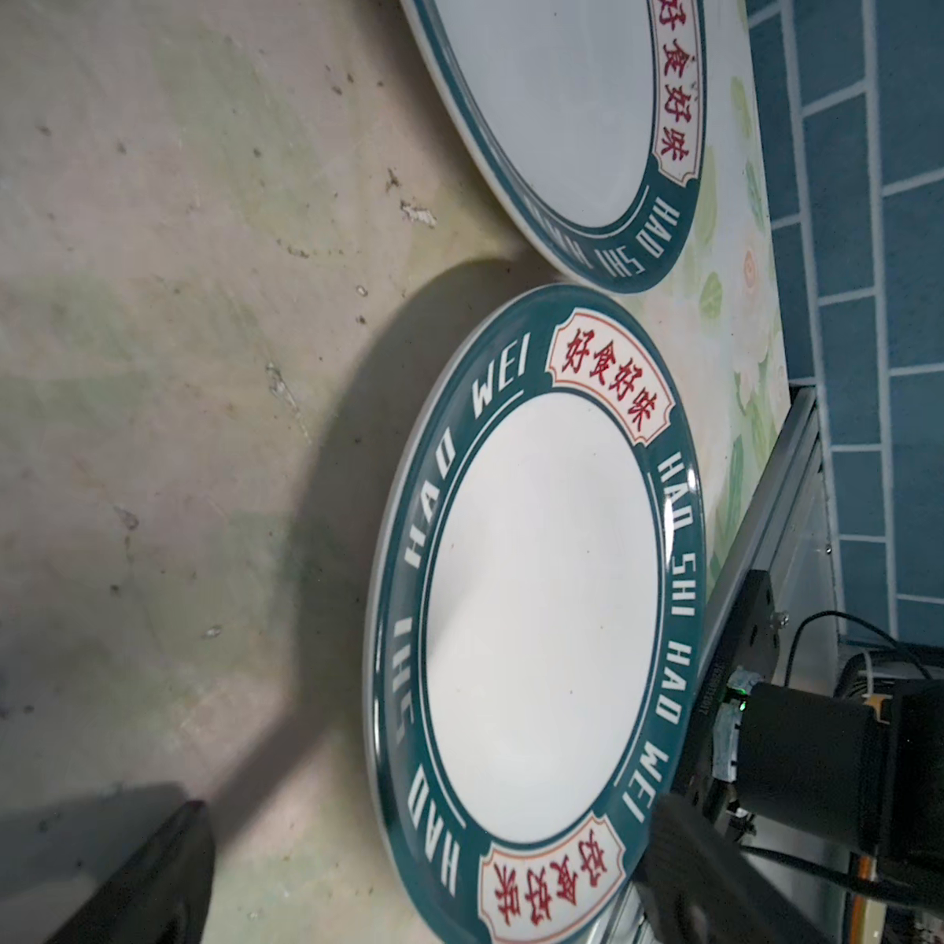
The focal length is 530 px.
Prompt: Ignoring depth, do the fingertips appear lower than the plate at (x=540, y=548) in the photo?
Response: Yes.

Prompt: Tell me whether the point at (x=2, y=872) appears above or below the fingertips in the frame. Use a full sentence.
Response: In the frame, the point at (x=2, y=872) is below the fingertips.

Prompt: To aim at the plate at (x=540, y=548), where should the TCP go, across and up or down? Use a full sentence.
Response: To face the plate at (x=540, y=548) head-on, the hand should translate 3.6 cm right and 0.5 cm up.

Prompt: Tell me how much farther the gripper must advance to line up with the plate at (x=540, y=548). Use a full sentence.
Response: Along where the gripper points, the separation between its tips and the plate at (x=540, y=548) is 8.0 cm.

